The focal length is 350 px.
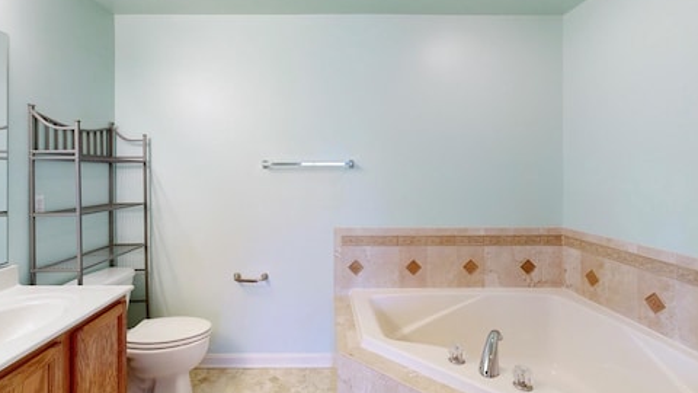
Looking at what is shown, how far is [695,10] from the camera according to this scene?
4.86 ft

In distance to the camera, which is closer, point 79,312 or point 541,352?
point 79,312

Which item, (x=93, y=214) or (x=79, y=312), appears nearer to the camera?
(x=79, y=312)

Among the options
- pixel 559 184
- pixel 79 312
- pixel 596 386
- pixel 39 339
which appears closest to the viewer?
pixel 39 339

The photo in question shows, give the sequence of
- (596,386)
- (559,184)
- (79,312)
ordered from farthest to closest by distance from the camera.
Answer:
(559,184) → (596,386) → (79,312)

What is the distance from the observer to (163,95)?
2.14 meters

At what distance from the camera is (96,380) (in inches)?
52.9

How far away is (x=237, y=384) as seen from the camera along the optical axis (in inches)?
84.3

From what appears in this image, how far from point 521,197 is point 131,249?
8.27 feet

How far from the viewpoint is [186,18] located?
2110mm

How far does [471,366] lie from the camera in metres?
1.76

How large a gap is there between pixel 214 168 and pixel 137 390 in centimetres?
130

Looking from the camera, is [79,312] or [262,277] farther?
[262,277]

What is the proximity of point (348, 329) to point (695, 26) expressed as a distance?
6.64 ft

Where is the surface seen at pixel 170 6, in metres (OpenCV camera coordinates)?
(-1.11, -1.18, 1.99)

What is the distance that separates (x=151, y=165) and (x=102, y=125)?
0.37 m

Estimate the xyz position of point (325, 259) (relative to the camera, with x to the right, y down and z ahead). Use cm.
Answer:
(-17, 41, 232)

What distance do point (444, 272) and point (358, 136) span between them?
106 centimetres

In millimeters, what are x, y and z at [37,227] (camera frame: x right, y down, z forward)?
(-1494, 145, 1577)

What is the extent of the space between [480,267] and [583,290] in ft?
1.93

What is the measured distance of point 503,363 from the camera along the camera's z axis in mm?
2216

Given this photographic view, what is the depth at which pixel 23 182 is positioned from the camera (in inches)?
59.0

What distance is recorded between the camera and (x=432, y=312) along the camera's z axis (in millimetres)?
2248
